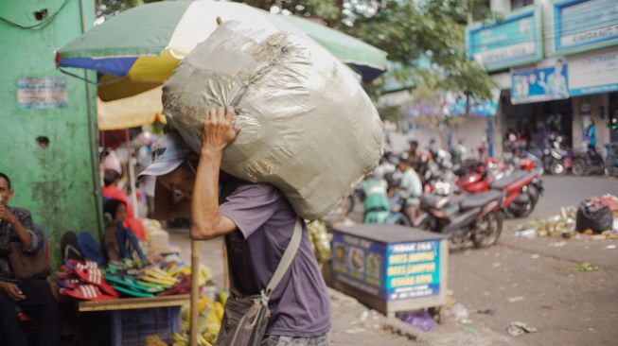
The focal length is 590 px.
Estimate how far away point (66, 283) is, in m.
3.80
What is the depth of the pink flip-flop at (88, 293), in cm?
371.9
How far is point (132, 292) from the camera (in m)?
3.85
